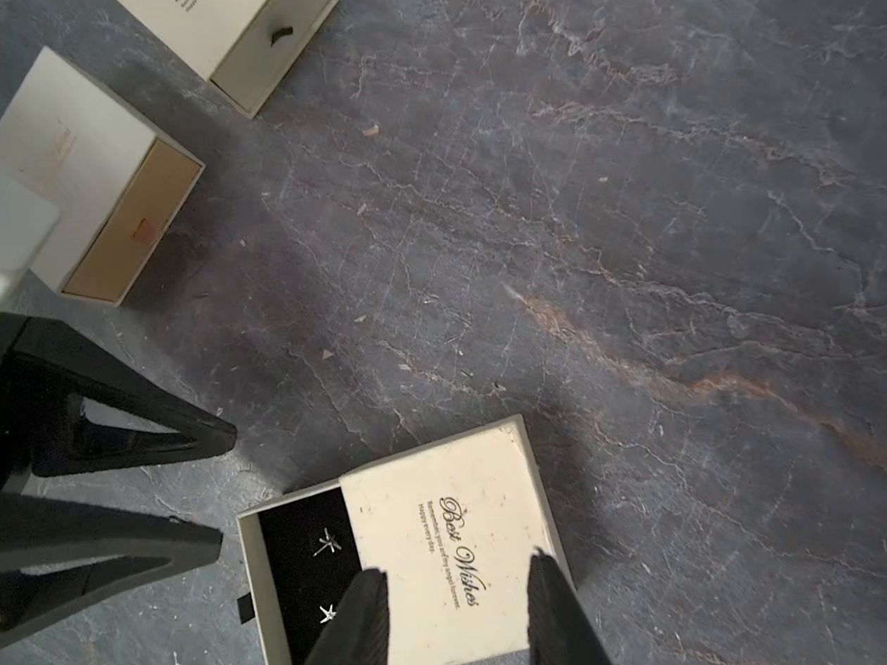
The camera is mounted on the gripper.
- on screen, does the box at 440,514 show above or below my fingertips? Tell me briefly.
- In the picture, the box at 440,514 is above the fingertips.
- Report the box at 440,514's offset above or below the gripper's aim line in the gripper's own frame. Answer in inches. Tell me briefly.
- It's 2.2 inches down.
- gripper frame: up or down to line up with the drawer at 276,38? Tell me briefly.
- The gripper should go up.
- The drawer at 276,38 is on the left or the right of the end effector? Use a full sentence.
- For alignment with the drawer at 276,38, the direction of travel is left.
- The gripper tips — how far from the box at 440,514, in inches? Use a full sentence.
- The gap between the jaw tips and the box at 440,514 is about 3.8 inches.
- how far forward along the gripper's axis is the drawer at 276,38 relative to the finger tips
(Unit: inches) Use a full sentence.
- Ignoring sideways offset, the drawer at 276,38 is ahead of the fingertips along the gripper's axis by 8.6 inches.
